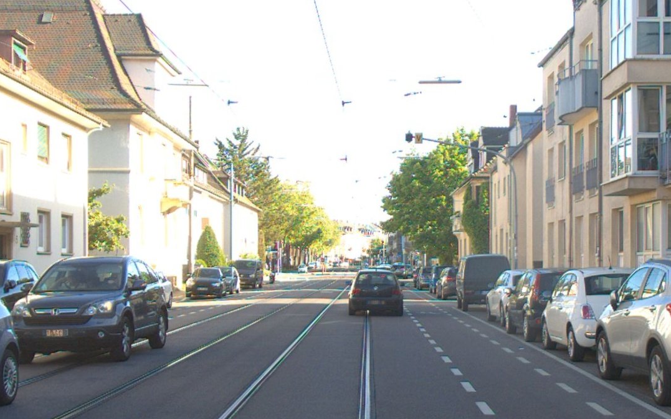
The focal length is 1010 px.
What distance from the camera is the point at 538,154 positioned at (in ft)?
153

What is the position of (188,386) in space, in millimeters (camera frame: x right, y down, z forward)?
(-1849, 2133, 12687)

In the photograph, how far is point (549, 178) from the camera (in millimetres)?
38923

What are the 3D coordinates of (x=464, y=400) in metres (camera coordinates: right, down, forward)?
(1.50, 2.11, 11.57)

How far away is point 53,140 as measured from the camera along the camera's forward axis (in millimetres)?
36721

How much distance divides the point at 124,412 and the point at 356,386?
11.2ft

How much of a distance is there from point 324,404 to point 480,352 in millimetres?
7284

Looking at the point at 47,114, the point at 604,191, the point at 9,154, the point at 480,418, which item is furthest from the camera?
the point at 47,114

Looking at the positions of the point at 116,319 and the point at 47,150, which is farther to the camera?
the point at 47,150

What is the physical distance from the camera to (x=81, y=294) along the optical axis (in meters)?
16.0

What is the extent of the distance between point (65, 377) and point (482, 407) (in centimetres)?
590

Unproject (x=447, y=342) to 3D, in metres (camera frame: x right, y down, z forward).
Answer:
(2.25, 2.55, 20.00)

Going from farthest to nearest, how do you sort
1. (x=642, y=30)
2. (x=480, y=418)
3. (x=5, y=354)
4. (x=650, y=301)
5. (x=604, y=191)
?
1. (x=604, y=191)
2. (x=642, y=30)
3. (x=650, y=301)
4. (x=5, y=354)
5. (x=480, y=418)

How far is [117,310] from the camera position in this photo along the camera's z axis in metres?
16.0

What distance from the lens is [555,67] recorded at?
37704mm

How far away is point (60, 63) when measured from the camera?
50850mm

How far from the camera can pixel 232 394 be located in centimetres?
1187

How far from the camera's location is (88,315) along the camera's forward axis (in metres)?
15.8

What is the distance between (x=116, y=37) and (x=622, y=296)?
44608 millimetres

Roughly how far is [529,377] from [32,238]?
24.1 m

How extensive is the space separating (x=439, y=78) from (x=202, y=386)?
28.1 meters

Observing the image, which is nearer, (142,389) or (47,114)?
(142,389)

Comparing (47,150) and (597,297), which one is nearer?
(597,297)
